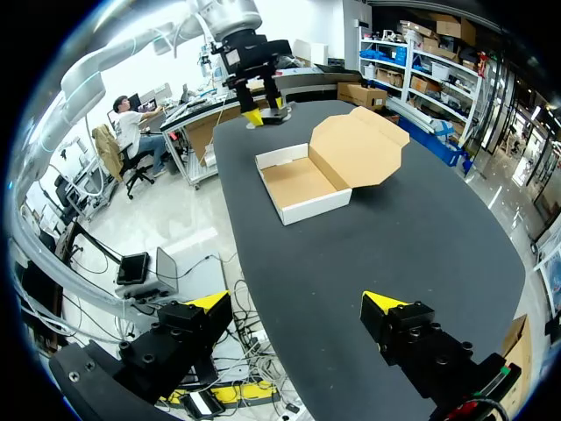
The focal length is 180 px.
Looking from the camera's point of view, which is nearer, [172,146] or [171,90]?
[172,146]

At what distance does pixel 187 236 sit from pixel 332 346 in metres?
1.364

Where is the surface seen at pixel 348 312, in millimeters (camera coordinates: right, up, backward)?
(82, -132, -245)

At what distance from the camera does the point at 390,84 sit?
2.090 meters

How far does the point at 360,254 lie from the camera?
0.301 metres

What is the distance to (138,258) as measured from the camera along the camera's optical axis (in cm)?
77.3

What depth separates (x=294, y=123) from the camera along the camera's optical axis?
2.105 ft

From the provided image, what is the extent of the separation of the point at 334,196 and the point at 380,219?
10.9cm

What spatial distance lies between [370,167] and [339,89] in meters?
2.227

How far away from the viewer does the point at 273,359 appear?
748mm

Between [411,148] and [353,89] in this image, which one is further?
[353,89]

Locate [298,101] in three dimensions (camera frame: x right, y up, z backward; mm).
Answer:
(60, 1547, -1954)

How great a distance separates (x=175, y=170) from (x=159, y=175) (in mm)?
348

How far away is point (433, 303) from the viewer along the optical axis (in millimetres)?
228

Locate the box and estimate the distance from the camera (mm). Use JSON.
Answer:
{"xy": [302, 185], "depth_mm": 410}

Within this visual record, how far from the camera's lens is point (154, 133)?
1755mm

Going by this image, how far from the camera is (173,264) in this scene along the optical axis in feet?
3.218

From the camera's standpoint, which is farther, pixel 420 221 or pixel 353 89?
pixel 353 89
